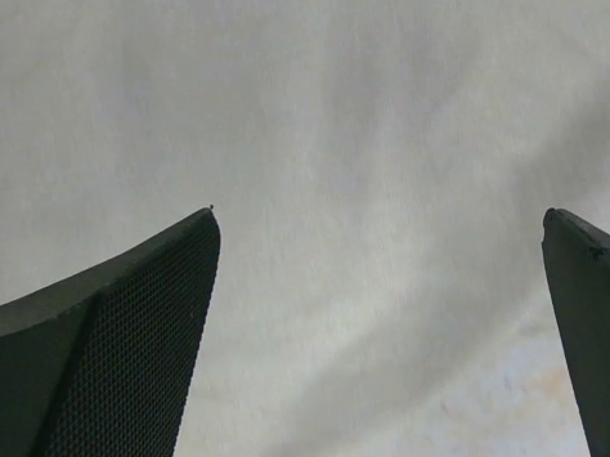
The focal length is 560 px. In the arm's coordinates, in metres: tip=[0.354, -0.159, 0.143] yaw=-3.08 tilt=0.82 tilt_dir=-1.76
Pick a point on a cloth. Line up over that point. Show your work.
Cloth: pixel (385, 43)
Going straight down, the gripper lands at: (314, 169)
Offset right in the picture ≈ 0.036 m
Offset up in the picture ≈ 0.062 m
Picture right, in the arm's axes = (cos(yaw), sin(yaw)) = (cos(-3.08), sin(-3.08)) = (-0.998, -0.062)
Picture up, in the arm's axes = (-sin(yaw), cos(yaw)) = (0.062, -0.998)
Move = offset right × picture right + offset up × picture up = 0.036 × (-0.998, -0.062) + 0.062 × (0.062, -0.998) = (-0.032, -0.064) m
New position = tip + move = (0.354, -0.159) + (-0.032, -0.064) = (0.322, -0.223) m
Distance to move = √((-0.032)² + (-0.064)²) = 0.072 m
Lined up before the move (within 0.02 m)? 0.072 ≥ 0.02, so no
